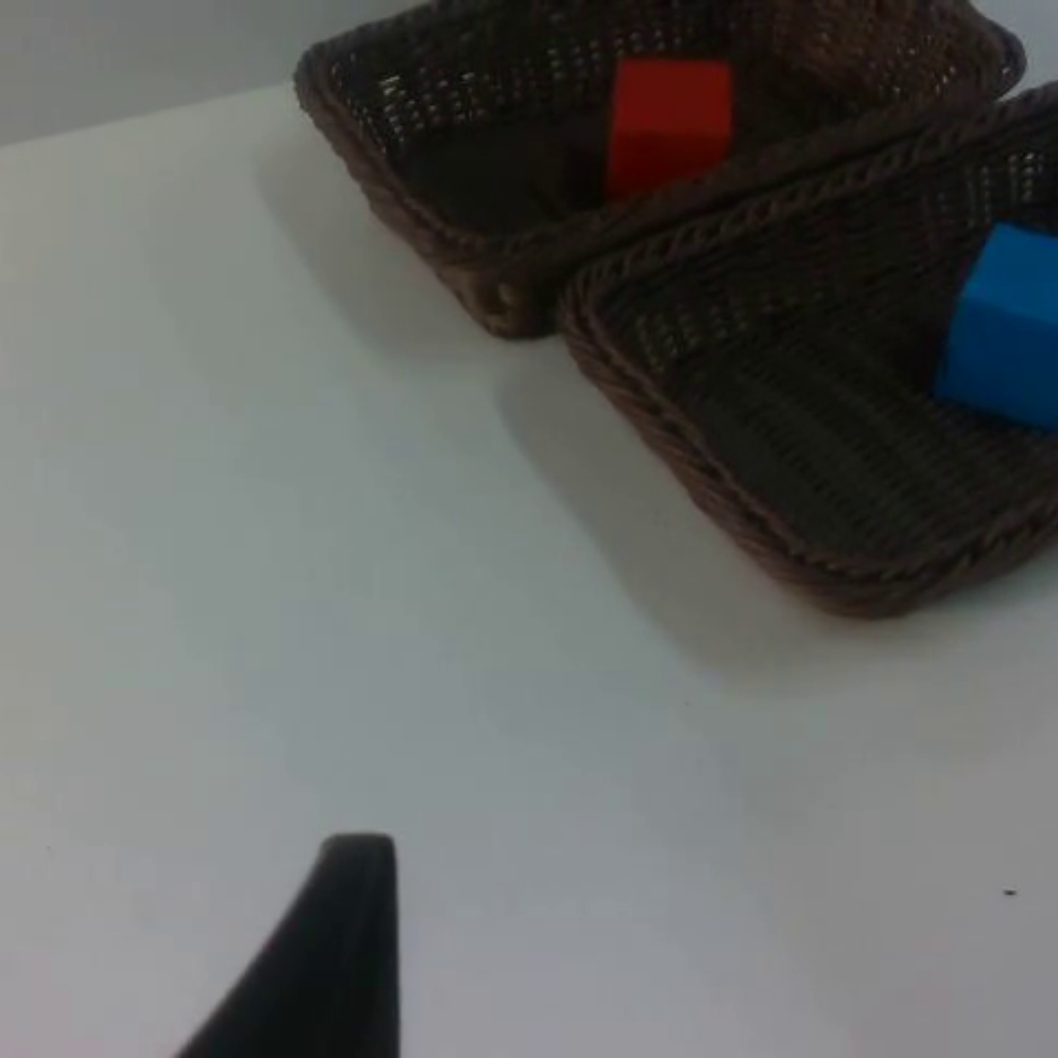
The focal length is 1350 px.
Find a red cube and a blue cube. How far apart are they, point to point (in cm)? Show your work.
Red cube: at (673, 109), depth ≈ 58.5 cm
Blue cube: at (1034, 298), depth ≈ 49.5 cm
Offset in the image plane ≈ 15.1 cm
Depth offset = 58.5 - 49.5 = 9.0 cm
Straight-line distance = sqrt(offset in the image plane^2 + depth offset^2) = sqrt(15.1^2 + 9.0^2) = 17.6 cm
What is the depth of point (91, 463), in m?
0.568
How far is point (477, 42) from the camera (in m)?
0.656
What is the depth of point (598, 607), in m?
0.498
